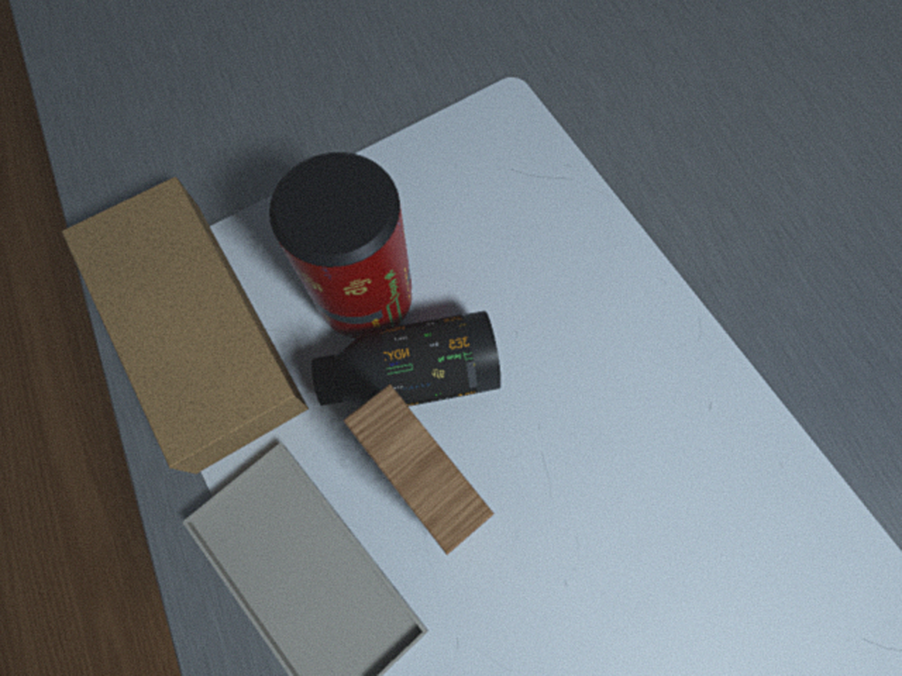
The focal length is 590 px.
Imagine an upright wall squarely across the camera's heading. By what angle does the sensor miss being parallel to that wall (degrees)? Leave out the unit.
72
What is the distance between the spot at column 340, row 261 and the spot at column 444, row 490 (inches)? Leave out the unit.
5
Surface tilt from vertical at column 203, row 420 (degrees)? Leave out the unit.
90
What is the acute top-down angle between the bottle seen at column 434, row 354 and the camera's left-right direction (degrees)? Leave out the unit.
11
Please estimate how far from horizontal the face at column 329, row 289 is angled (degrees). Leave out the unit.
90
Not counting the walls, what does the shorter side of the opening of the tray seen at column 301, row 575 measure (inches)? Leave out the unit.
3
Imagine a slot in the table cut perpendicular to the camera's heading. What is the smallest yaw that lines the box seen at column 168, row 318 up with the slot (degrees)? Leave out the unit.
58
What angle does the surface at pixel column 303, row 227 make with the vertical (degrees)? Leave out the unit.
90
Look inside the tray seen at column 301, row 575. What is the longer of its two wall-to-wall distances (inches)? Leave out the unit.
5
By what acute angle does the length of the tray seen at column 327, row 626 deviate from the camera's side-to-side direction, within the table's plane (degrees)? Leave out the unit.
49
